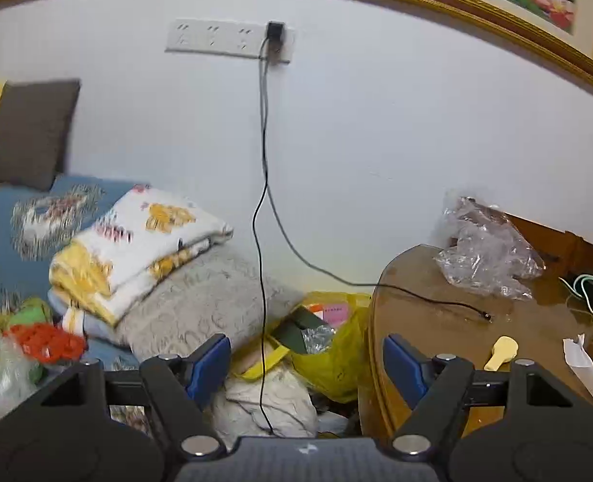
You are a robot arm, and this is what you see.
(1) the depth at the spot at (x=114, y=221) (mm)? Return JSON.
Solution: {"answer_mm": 718}
(2) Check which of the spot at (x=443, y=119) and the spot at (x=130, y=394) is farther from the camera. Return JSON.
Solution: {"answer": "spot at (x=443, y=119)"}
(3) Tell me the distance from the camera to the spot at (x=85, y=409). Give it in mm. Return JSON.
Solution: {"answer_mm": 62}
(4) So how far away from us is the spot at (x=131, y=3) in this picture (mm)? Return JSON.
Solution: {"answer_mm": 783}
